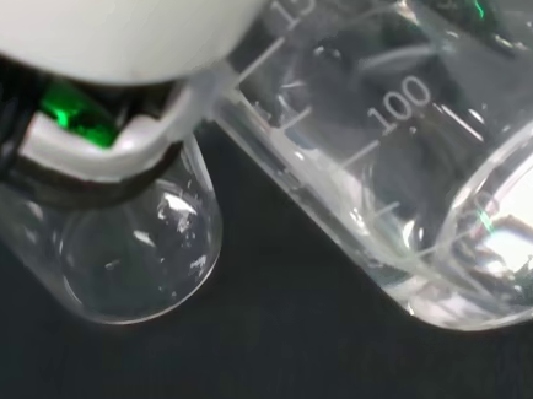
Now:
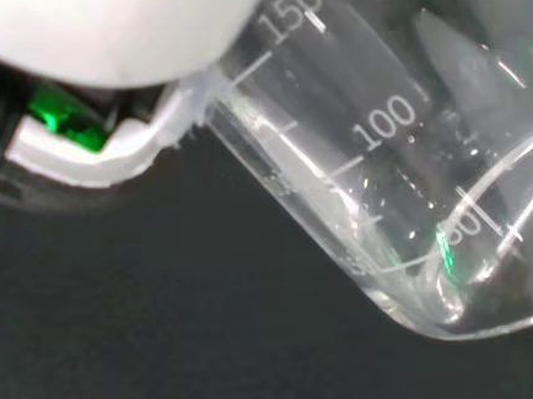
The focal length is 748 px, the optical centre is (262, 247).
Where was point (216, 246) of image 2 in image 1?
[292, 374]
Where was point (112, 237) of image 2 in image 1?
[189, 388]
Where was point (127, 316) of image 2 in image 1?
out of view
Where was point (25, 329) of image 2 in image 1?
out of view
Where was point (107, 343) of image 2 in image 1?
out of view
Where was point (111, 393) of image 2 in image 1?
out of view
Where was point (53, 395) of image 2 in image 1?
out of view
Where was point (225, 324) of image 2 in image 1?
out of view
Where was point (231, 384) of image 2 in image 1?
out of view
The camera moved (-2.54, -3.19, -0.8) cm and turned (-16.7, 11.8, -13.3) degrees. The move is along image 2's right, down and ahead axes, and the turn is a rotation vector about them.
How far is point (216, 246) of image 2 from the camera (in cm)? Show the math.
Match in image 1: (292, 374)
Lens distortion: small
Without the rotation = (292, 374) rotated by (16.7, -11.8, 13.3) degrees = (132, 141)
Disparity in y = 141 - 246 = -105 px
Pixels from centre = 141 - 247 = -106 px
Depth = (focal length * move down - pixels from centre * move ahead) / disparity = (748 * (-3.19) - (-106) * (-0.8)) / (-105) = (-2386.12 - 84.8) / (-105) = -2470.92 / (-105) = 23.5 cm
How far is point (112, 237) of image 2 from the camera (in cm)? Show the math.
Match in image 1: (189, 388)
Lens distortion: small
Without the rotation = (189, 388) rotated by (16.7, -11.8, 13.3) degrees = (23, 131)
Disparity in y = 131 - 237 = -106 px
Pixels from centre = 131 - 247 = -116 px
Depth = (focal length * move down - pixels from centre * move ahead) / disparity = (748 * (-3.19) - (-116) * (-0.8)) / (-106) = (-2386.12 - 92.8) / (-106) = -2478.92 / (-106) = 23.4 cm
